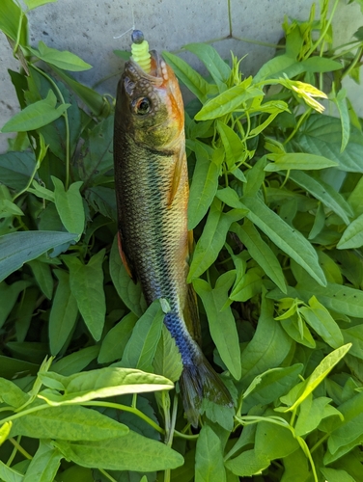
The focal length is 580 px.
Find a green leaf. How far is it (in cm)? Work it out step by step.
Position in the image: (100, 385)
Edge pixels: (40, 394), (169, 380)
Size in pixels = √((169 − 40)² + (394 − 380)²) = 130 px
Real size ≈ 5.7 cm
Distance from the camera = focal length × real size ÷ size in pixels = 580 × 5.7 ÷ 130 = 25.4 cm
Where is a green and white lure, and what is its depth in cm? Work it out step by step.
Position in the image: (141, 51)
Edge pixels: (134, 30), (147, 72)
Size in pixels = √((147 − 134)² + (72 − 30)²) = 44 px
Real size ≈ 2.2 cm
Distance from the camera = focal length × real size ÷ size in pixels = 580 × 2.2 ÷ 44 = 29.0 cm
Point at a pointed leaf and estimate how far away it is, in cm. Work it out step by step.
Position in the image: (122, 453)
Edge pixels: (54, 444), (182, 458)
Size in pixels = √((182 − 54)² + (458 − 444)²) = 129 px
Real size ≈ 5.9 cm
Distance from the camera = focal length × real size ÷ size in pixels = 580 × 5.9 ÷ 129 = 26.5 cm
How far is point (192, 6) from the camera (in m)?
0.338
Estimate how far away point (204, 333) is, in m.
0.361
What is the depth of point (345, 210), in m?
0.325
